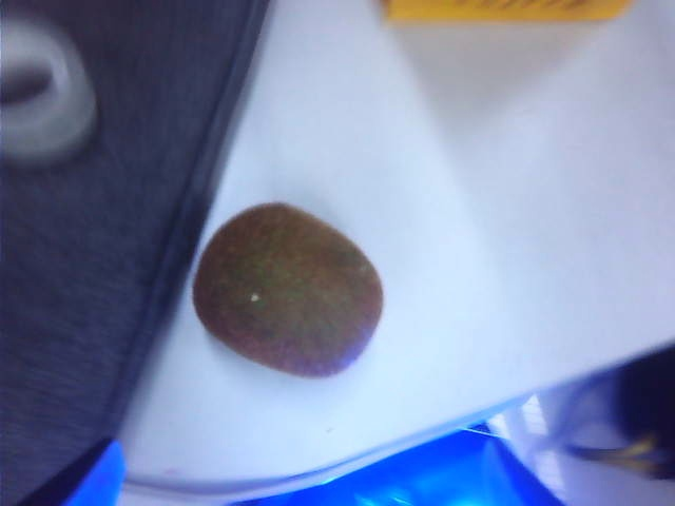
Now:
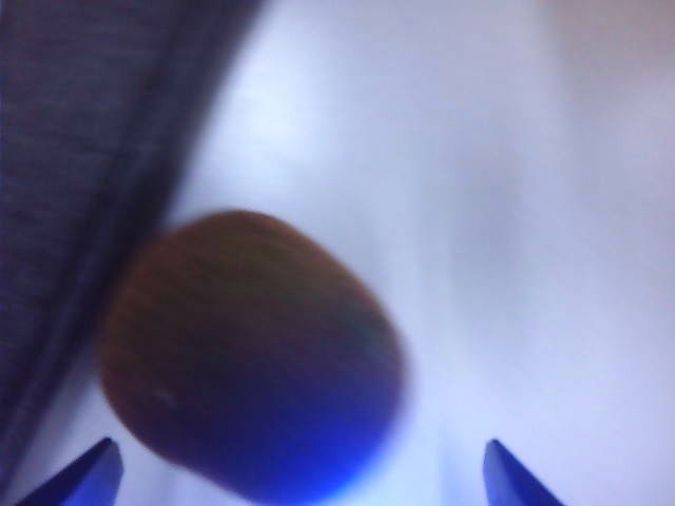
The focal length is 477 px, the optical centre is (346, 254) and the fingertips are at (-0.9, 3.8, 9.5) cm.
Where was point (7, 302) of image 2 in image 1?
[123, 283]
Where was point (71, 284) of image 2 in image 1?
[159, 268]
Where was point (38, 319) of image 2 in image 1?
[142, 293]
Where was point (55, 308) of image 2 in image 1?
[153, 283]
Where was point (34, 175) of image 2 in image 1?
[131, 202]
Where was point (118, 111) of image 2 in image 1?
[181, 157]
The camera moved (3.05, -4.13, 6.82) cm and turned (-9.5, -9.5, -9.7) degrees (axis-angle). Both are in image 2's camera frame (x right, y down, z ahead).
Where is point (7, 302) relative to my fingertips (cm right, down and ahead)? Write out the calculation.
Same point in image 1: (123, 283)
Lens distortion: small
Without the rotation = (123, 283) rotated by (9.5, 9.5, 9.7) degrees = (216, 175)
Disparity in x = 216 − 7 = 209 px
Pixels from centre = 216 − 346 = -130 px
Depth = (focal length × move right − pixels from centre × move ahead) ÷ disparity = (477 × 3.05 − (-130) × 6.82) ÷ 209 = (1454.85 − (-886.6)) ÷ 209 = 2341.45 ÷ 209 = 11.2 cm
Right of the camera = (x − centre x) × depth ÷ focal length = (7 − 346) × 11.2 ÷ 477 = -8.0 cm
Down from the camera = (y − centre y) × depth ÷ focal length = (302 − 254) × 11.2 ÷ 477 = 1.1 cm
From the fingertips = (right, down, depth) − fingertips = (-8.0, 1.1, 11.2) − (-0.9, 3.8, 9.5) = (-7.1, -2.7, 1.7) cm
Between the fingers? no
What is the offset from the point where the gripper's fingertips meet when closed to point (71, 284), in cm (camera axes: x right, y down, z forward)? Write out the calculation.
Same point in image 1: (159, 268)
Lens distortion: small
Without the rotation = (159, 268) rotated by (9.5, 9.5, 9.7) degrees = (250, 166)
Disparity in x = 250 − 71 = 179 px
Pixels from centre = 250 − 346 = -96 px
Depth = (focal length × move right − pixels from centre × move ahead) ÷ disparity = (477 × 3.05 − (-96) × 6.82) ÷ 179 = (1454.85 − (-654.72)) ÷ 179 = 2109.57 ÷ 179 = 11.8 cm
Right of the camera = (x − centre x) × depth ÷ focal length = (71 − 346) × 11.8 ÷ 477 = -6.8 cm
Down from the camera = (y − centre y) × depth ÷ focal length = (284 − 254) × 11.8 ÷ 477 = 0.7 cm
From the fingertips = (right, down, depth) − fingertips = (-6.8, 0.7, 11.8) − (-0.9, 3.8, 9.5) = (-5.9, -3.1, 2.3) cm
Between the fingers? no
